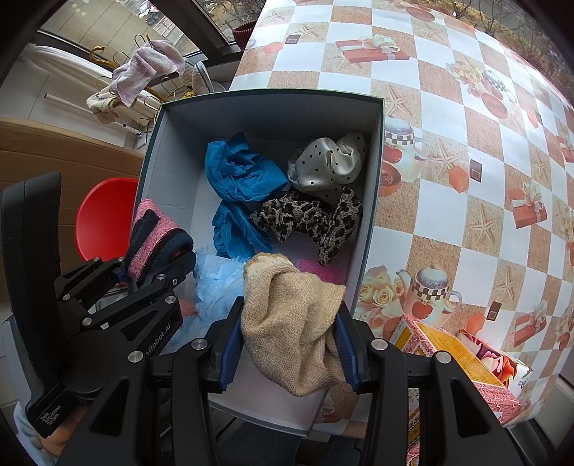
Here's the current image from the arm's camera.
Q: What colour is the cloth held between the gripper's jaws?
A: Tan
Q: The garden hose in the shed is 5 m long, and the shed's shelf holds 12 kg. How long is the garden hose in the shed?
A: The garden hose is 5 m long.
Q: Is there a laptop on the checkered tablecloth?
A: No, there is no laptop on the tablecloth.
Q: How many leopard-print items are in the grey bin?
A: One
Q: From this vantage point, how far off is the spot @ <466, 172>, in cm? Just the number.
A: 18.8
